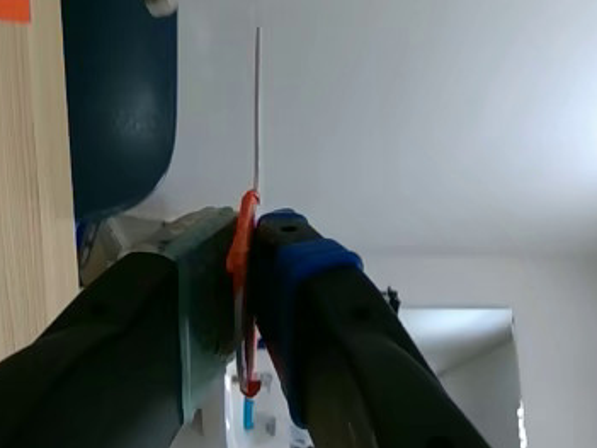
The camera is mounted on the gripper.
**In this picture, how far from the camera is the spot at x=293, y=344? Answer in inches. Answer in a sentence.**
In this image, the depth of the spot at x=293, y=344 is roughly 4.2 inches.

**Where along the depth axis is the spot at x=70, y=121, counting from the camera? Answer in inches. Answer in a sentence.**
The depth of the spot at x=70, y=121 is 21.6 inches.

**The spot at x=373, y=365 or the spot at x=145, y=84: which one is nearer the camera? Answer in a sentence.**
Comparing the spot at x=373, y=365 and the spot at x=145, y=84, the smaller distance from the camera belongs to the spot at x=373, y=365.

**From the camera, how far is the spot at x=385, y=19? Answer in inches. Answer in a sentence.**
The spot at x=385, y=19 appears at a camera distance of 57.4 inches.

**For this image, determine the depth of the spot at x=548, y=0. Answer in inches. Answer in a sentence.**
Seen from the camera, the spot at x=548, y=0 lies at a depth of 54.9 inches.

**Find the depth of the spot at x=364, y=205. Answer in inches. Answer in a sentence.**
Relative to the camera, the spot at x=364, y=205 sits at a depth of 91.3 inches.

